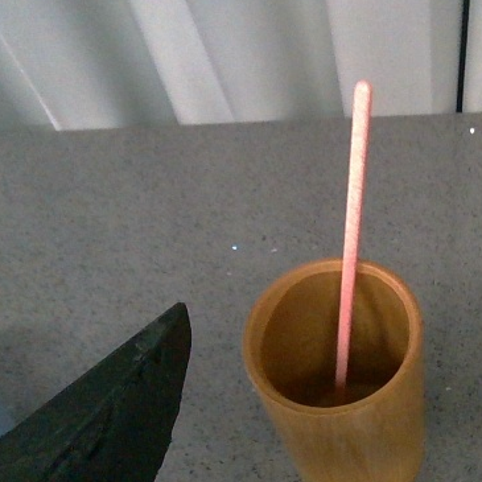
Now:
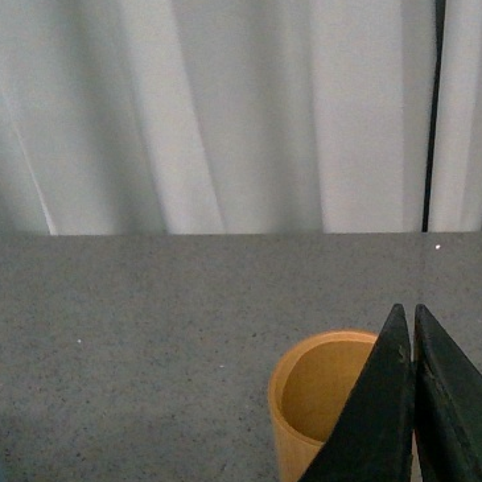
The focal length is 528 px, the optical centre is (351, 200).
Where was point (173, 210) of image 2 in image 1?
[177, 98]
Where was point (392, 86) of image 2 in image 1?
out of view
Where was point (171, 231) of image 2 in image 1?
[179, 122]
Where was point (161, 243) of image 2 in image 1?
[168, 135]
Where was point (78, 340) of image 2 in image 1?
[83, 246]
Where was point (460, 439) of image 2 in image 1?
on the gripper
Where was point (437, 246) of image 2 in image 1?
[472, 129]
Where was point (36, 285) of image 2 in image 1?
[41, 187]
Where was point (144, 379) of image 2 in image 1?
[149, 289]
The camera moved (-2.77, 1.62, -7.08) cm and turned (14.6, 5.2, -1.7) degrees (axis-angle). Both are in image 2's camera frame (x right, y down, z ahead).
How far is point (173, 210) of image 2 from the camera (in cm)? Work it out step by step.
In image 1: (177, 98)
Lens distortion: small
With the camera's turn undone = (177, 98) rotated by (-14.6, -5.2, 1.7) degrees = (127, 227)
Disparity in x = 127 - 173 = -46 px
Pixels from centre = 127 - 351 = -224 px
Depth = (focal length * move right - pixels from centre * move ahead) / disparity = (528 * (-2.77) - (-224) * (-7.08)) / (-46) = (-1462.56 - 1585.92) / (-46) = -3048.48 / (-46) = 66.3 cm
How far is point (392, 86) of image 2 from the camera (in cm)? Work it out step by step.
In image 1: out of view, so can't triangulate
Estimated depth ≈ 55.3 cm
